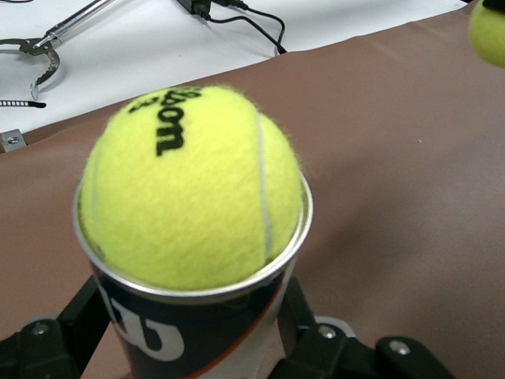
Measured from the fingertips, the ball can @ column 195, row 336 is 0.060 m away.
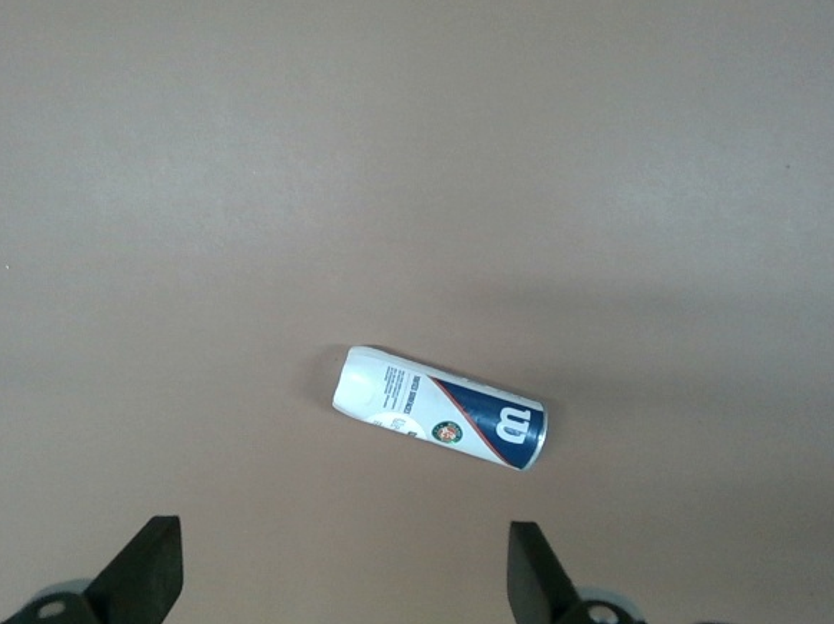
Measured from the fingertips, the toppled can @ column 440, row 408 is 0.387 m away.
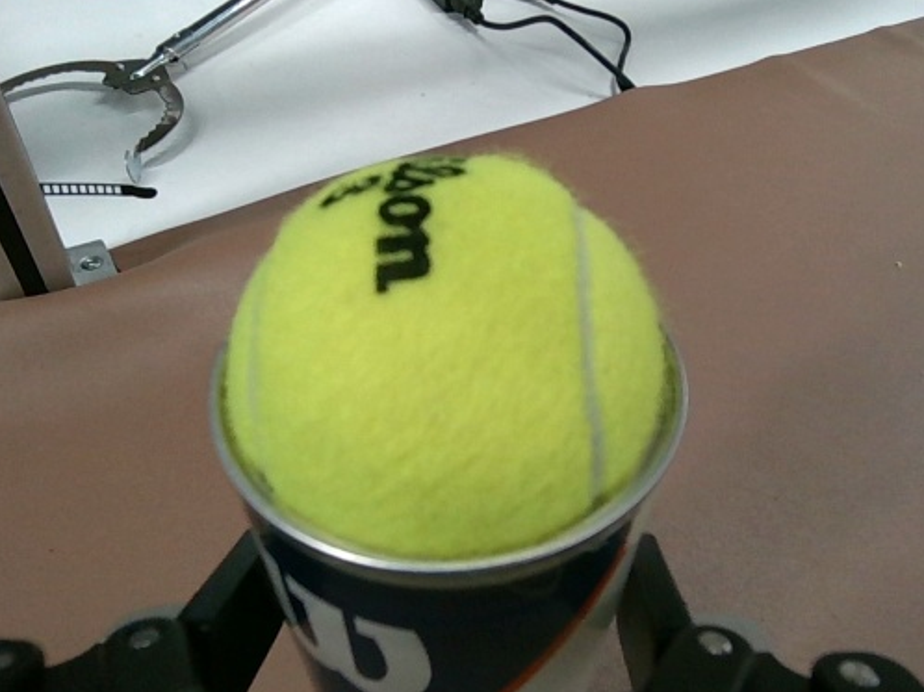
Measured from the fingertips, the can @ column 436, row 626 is 0.070 m away.
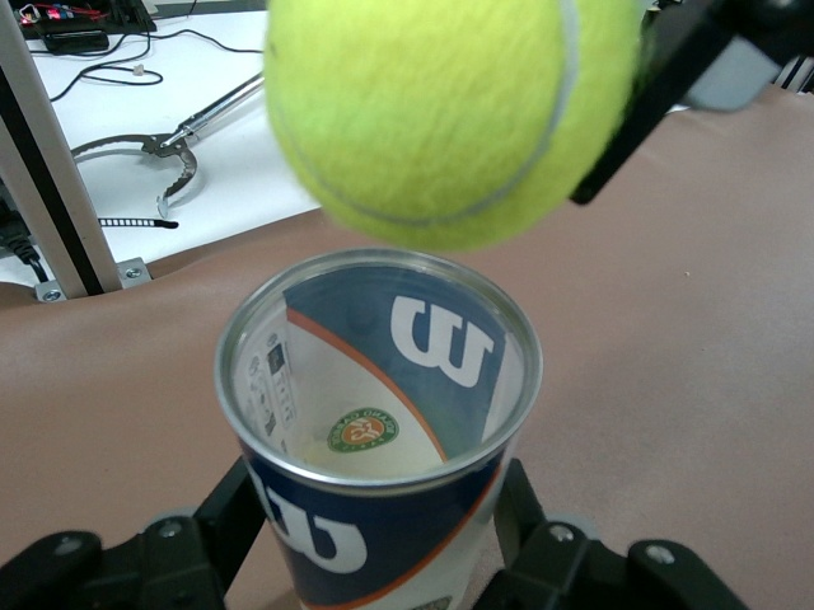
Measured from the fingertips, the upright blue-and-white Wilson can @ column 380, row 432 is 0.024 m away.
